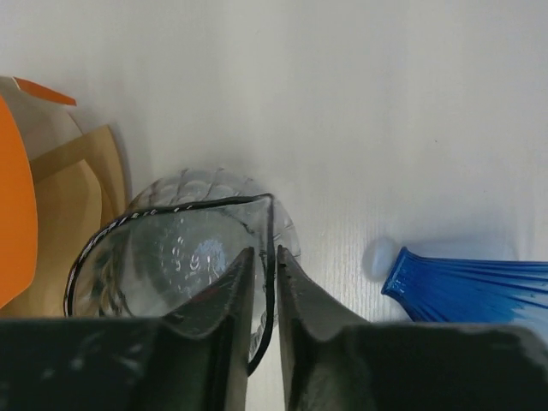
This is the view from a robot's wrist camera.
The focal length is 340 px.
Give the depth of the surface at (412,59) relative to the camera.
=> Roughly 20.4cm.
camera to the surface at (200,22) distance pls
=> Looks like 20.3cm.
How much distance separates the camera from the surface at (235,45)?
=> The camera is 20.4cm from the surface at (235,45).
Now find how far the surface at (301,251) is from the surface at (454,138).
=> Roughly 11.8cm.
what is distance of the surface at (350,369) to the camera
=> That's 3.5cm.
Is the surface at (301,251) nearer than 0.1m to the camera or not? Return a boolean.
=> false
